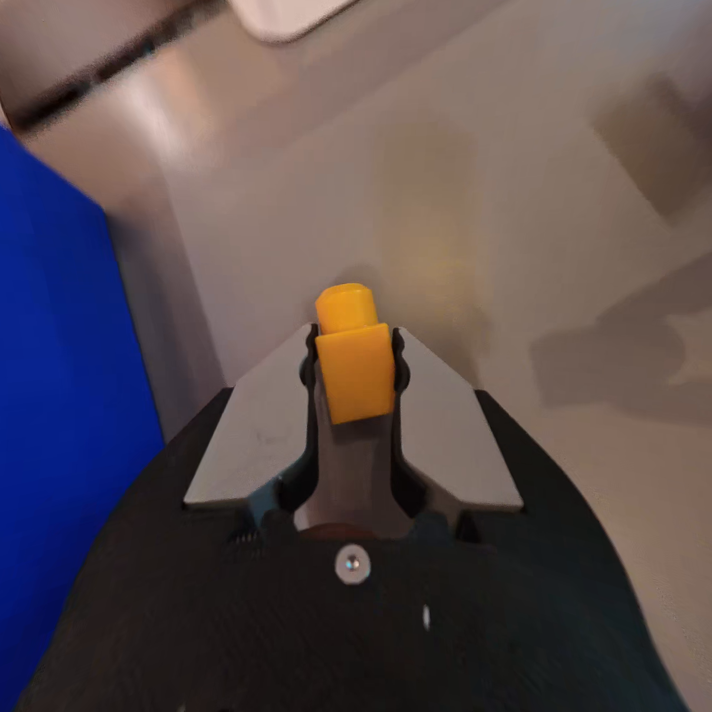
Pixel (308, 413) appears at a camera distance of 8.5 centimeters.
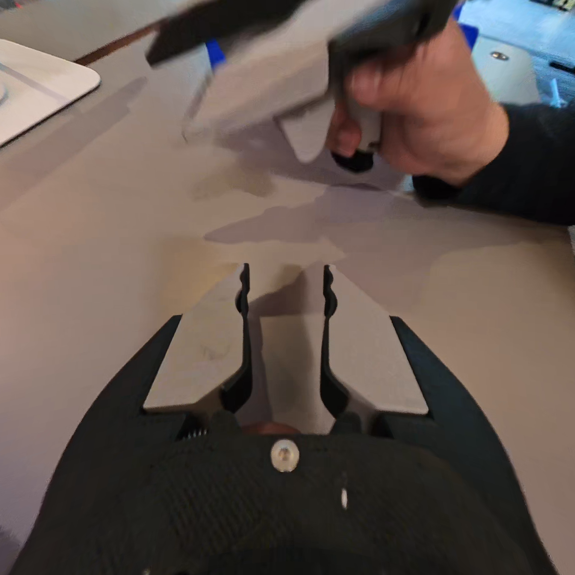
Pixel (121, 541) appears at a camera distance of 3.9 centimeters.
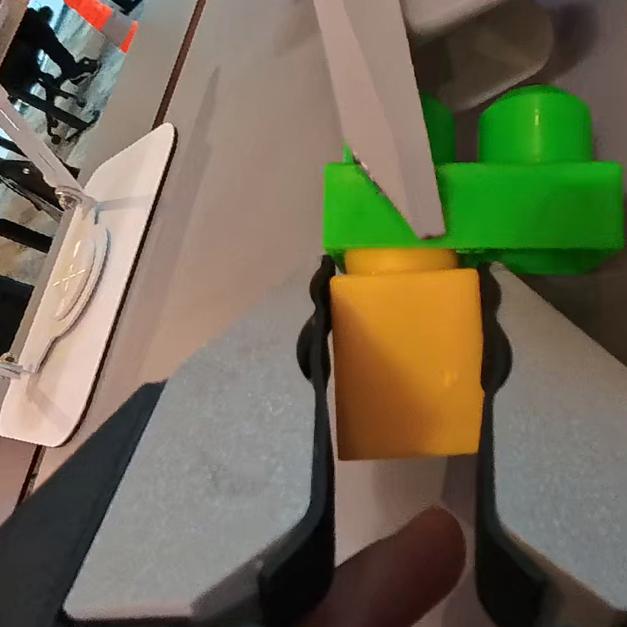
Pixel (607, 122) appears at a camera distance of 15.5 centimeters.
